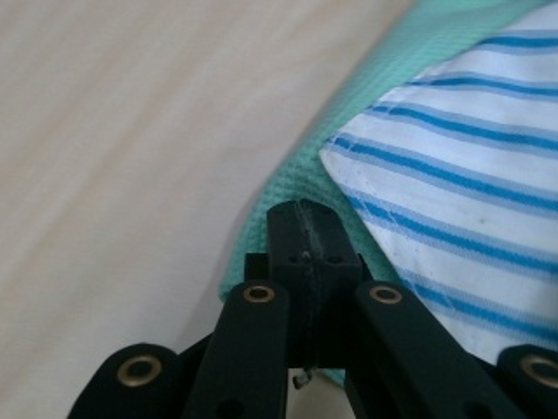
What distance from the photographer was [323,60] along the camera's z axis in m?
0.14

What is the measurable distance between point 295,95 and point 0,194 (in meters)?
0.11

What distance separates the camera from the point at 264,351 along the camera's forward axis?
0.06m

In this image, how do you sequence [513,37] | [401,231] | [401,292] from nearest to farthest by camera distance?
[401,292]
[401,231]
[513,37]

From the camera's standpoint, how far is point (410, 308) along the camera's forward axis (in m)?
0.07

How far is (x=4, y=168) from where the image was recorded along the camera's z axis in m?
0.13

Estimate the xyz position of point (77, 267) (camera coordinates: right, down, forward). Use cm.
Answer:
(-6.5, 1.9, 11.9)

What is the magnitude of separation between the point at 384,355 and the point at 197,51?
133 millimetres

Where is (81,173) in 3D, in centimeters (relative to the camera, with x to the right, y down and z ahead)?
(-7.0, -1.3, 13.1)

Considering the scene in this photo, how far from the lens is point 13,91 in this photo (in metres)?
0.15

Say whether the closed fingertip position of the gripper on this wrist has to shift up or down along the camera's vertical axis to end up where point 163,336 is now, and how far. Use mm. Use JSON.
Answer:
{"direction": "down", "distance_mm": 30}

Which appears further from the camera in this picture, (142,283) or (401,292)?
(142,283)

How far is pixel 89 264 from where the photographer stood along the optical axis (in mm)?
119

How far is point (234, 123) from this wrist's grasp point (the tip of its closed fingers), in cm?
4.9

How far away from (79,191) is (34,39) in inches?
3.11

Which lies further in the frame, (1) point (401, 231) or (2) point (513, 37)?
(2) point (513, 37)

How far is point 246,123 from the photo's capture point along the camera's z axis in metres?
0.14

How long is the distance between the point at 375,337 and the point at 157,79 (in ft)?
0.41

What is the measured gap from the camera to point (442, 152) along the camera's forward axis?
0.11 metres

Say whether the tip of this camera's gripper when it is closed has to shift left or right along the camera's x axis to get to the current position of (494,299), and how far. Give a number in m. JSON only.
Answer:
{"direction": "right", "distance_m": 0.049}

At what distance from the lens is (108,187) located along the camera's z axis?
128 mm

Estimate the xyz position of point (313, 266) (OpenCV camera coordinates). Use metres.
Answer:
(0.007, 0.012, 0.079)

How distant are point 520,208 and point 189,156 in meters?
0.10

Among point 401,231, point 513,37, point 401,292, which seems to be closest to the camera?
point 401,292

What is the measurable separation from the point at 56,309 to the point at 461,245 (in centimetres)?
12.0

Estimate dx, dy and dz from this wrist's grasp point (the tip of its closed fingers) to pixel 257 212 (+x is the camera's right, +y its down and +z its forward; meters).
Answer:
(-0.012, -0.007, 0.000)

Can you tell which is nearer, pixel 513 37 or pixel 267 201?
pixel 267 201
